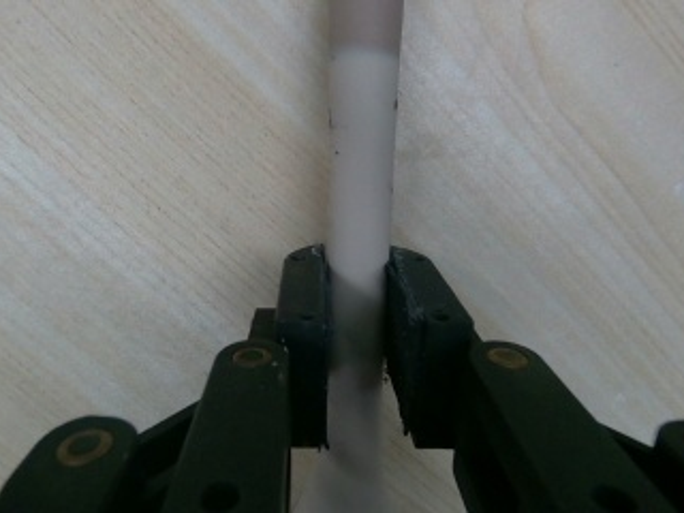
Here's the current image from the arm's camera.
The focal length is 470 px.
Compute the depth difference, pixel x=618, y=422 minus pixel x=161, y=212. Answer in centimetres. Roughly is fine. Answer in JSON.
Answer: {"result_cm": 2}
How much farther away does pixel x=223, y=142 sit than pixel x=103, y=428 in centimetres? Roughly is fine. Answer in JSON.
Answer: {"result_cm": 5}
Report the depth value at the wooden table at x=75, y=161. Answer in centimetres. Roughly is fine. Answer in JSON.
Answer: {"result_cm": 10}
How far do you reckon the wooden table at x=75, y=161 is from pixel x=633, y=197 in centimetres? Roughly is fine. Answer in JSON.
Answer: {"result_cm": 14}
